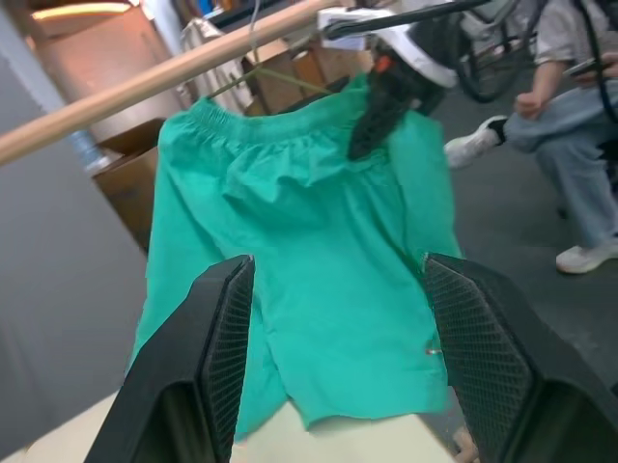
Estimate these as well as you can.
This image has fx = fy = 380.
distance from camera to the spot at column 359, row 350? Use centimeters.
33.6
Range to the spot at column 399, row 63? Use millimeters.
277
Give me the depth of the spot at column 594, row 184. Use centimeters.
106.2
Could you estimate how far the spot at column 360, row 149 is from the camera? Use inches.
13.0
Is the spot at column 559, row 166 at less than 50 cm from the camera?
no
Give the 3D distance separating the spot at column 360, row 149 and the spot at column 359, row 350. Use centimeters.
17.6
